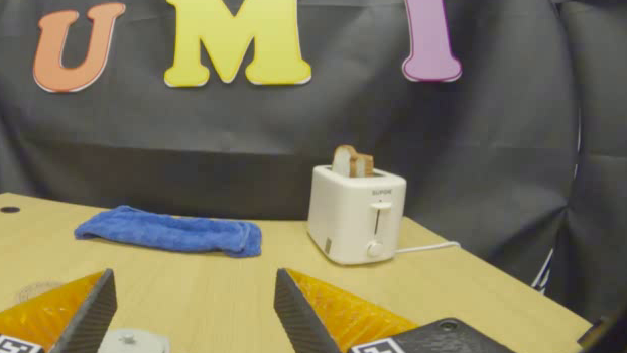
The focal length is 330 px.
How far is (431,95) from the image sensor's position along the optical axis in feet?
2.233

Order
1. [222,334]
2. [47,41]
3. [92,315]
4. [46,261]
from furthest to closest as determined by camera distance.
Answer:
[47,41] → [46,261] → [222,334] → [92,315]

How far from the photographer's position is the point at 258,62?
2.241 feet

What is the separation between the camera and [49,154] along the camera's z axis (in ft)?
2.215

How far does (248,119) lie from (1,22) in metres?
1.016

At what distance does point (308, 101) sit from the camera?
0.695 meters

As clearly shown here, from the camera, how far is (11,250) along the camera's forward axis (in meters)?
0.359

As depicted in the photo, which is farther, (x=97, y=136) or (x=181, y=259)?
(x=97, y=136)

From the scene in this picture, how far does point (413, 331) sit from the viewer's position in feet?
0.291

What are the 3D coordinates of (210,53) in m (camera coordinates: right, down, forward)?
(-0.234, -0.331, 0.683)

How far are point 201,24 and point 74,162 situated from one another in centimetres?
54.9

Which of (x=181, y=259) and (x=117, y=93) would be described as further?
(x=117, y=93)

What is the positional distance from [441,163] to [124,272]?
695 mm

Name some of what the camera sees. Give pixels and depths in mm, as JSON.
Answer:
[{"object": "white toaster", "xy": [356, 215], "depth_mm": 516}, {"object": "blue towel", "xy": [169, 231], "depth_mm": 578}]

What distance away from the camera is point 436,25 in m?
0.633

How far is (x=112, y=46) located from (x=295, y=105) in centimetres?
52.7

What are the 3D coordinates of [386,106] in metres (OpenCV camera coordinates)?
(0.170, -0.166, 0.691)

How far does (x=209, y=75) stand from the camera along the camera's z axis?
27.19 inches
